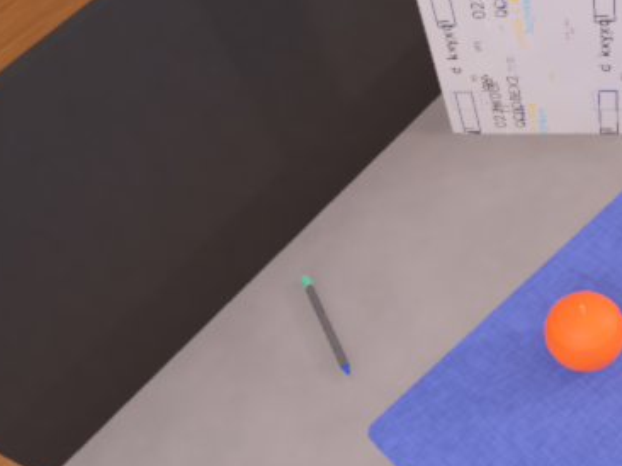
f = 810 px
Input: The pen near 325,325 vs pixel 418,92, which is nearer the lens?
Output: The pen near 325,325, by the look of it.
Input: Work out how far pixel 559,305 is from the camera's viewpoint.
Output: It's roughly 656 mm from the lens.
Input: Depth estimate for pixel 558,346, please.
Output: Maybe 645 mm.
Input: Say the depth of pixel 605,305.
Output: Close to 640 mm.
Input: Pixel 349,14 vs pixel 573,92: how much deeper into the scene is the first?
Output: Around 198 mm deeper.
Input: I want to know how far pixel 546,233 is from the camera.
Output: The depth is 768 mm.
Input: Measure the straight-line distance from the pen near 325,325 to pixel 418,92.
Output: Roughly 472 mm.
